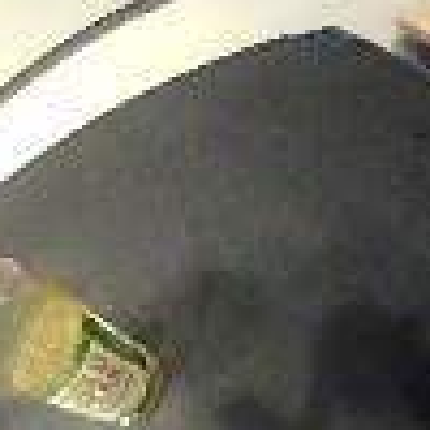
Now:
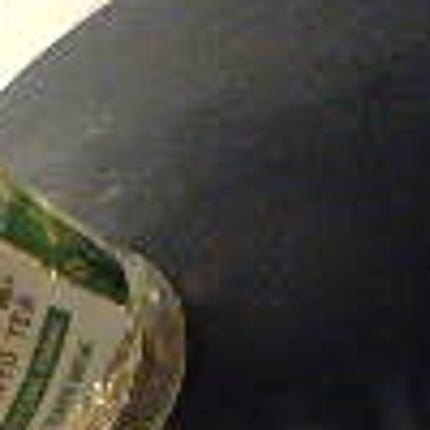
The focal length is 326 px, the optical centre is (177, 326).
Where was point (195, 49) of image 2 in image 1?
[144, 212]
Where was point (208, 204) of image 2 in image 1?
[148, 318]
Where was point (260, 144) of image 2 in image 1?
[170, 290]
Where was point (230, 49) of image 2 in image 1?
[162, 218]
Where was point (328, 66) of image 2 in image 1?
[206, 242]
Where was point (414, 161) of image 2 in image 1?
[228, 300]
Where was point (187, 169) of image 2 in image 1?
[139, 299]
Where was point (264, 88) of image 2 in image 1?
[175, 254]
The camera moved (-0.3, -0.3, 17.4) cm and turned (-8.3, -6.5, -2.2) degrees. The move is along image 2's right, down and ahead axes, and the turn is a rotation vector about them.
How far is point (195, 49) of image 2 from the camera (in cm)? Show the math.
In image 1: (144, 212)
Lens distortion: too large to triangulate
Estimated depth: about 17.4 cm
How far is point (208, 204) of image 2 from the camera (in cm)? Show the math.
In image 1: (148, 318)
Lens distortion: too large to triangulate
Estimated depth: about 12.2 cm
